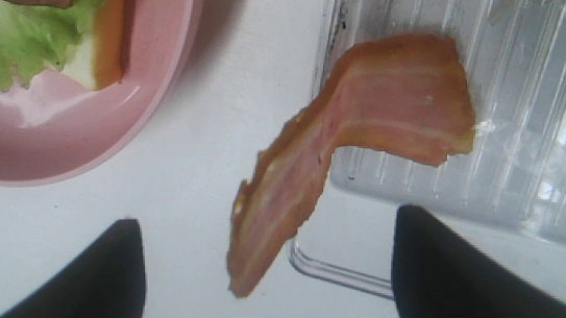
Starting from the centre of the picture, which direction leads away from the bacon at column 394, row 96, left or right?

Left.

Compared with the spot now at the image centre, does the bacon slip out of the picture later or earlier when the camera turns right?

Later.

